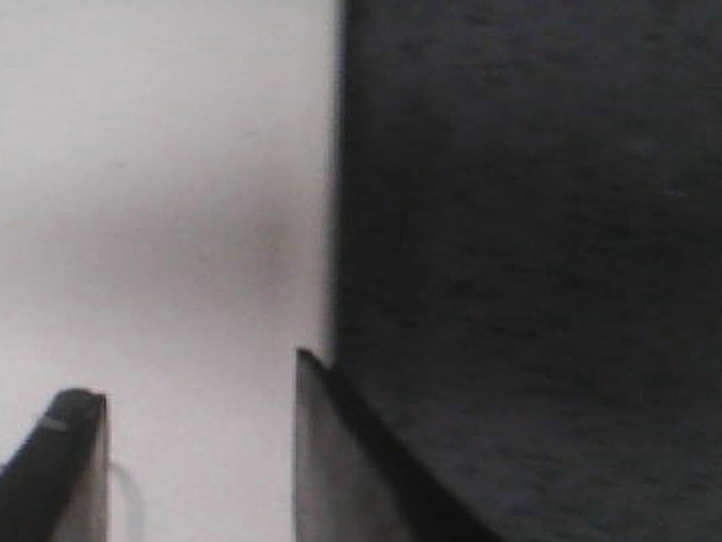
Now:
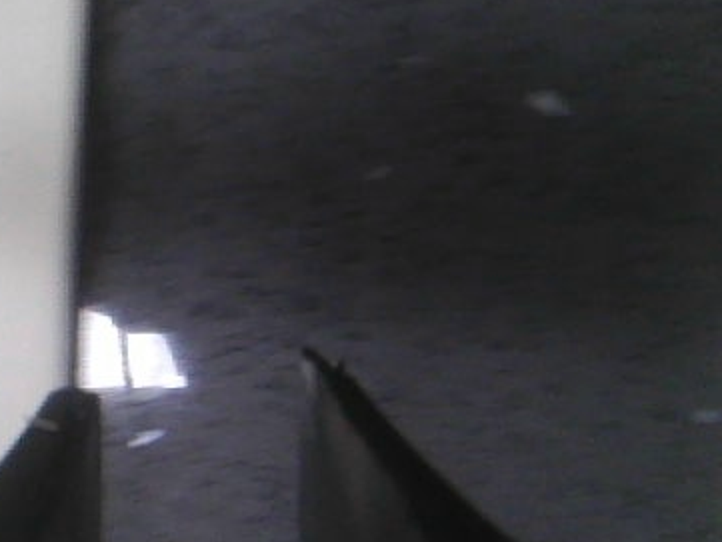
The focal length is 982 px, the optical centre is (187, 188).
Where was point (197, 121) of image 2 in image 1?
[452, 94]
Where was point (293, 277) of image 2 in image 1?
[559, 250]
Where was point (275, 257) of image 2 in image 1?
[539, 230]
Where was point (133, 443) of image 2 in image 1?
hidden
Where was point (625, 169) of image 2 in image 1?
out of view
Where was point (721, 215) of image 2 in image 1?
out of view
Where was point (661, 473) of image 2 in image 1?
out of view
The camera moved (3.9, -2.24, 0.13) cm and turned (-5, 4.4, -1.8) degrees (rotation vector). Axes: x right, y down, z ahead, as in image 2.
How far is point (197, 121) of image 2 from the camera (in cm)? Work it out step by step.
In image 1: (452, 94)
Lens distortion: small
Corrected for the turn = (452, 94) rotated by (5, -4.4, 1.8) degrees = (379, 16)
Disparity in x = 379 - 197 = 182 px
Pixels from centre = 379 - 187 = 192 px
Depth = (focal length · move right - pixels from centre · move ahead) / disparity = (982 · 3.9 - 192 · 0.13) / 182 = (3829.8 - 24.96) / 182 = 3804.84 / 182 = 20.9 cm
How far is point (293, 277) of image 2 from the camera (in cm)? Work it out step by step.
In image 1: (559, 250)
Lens distortion: small
Corrected for the turn = (559, 250) rotated by (5, -4.4, 1.8) degrees = (474, 174)
Disparity in x = 474 - 293 = 181 px
Pixels from centre = 474 - 187 = 287 px
Depth = (focal length · move right - pixels from centre · move ahead) / disparity = (982 · 3.9 - 287 · 0.13) / 181 = (3829.8 - 37.31) / 181 = 3792.49 / 181 = 21.0 cm
